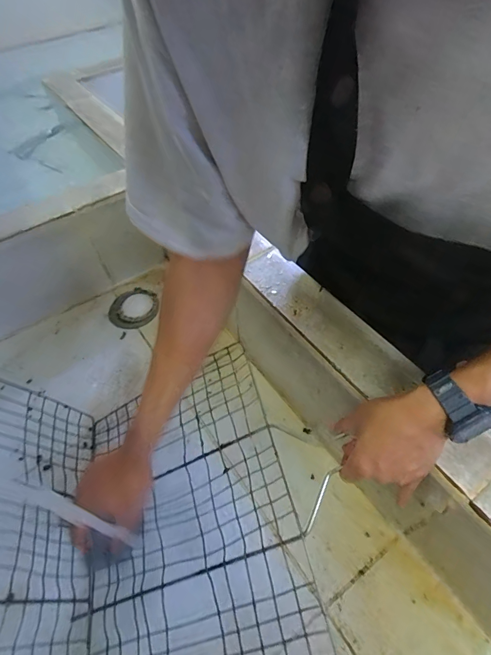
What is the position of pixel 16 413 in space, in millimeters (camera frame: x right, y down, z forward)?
(-320, 119, 520)

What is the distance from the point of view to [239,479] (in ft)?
1.499

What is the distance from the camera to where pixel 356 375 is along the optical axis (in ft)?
1.459

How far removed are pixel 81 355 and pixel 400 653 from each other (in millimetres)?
666

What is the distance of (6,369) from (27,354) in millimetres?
43

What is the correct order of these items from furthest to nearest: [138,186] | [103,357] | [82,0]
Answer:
[82,0] → [103,357] → [138,186]

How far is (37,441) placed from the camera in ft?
1.691

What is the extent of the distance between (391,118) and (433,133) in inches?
0.94

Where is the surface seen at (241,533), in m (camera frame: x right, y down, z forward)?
(-0.005, 0.235, 0.425)

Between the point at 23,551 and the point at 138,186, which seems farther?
the point at 23,551

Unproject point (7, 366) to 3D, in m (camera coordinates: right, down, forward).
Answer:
(-0.448, 0.074, 0.703)

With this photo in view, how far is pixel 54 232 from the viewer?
2.170 ft

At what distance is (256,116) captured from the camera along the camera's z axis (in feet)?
0.740

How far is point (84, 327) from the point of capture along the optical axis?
773mm

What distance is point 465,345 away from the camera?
0.445m

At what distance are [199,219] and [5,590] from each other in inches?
16.71

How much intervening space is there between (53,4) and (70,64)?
15.5 centimetres

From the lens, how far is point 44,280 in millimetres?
721

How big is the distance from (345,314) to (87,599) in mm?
483

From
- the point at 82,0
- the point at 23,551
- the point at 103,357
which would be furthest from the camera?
the point at 82,0

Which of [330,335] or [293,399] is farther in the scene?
[293,399]

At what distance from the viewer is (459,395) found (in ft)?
1.068
